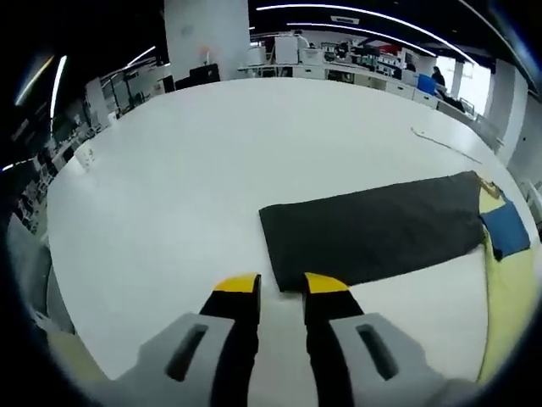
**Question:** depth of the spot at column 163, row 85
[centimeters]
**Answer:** 195.1 cm.

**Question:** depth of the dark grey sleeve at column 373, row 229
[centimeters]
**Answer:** 16.2 cm.

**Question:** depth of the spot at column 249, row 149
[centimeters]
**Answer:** 27.6 cm.

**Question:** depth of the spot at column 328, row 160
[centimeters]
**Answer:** 24.8 cm.

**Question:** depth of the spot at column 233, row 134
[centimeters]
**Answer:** 32.2 cm.

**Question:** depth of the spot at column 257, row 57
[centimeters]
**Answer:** 170.1 cm.

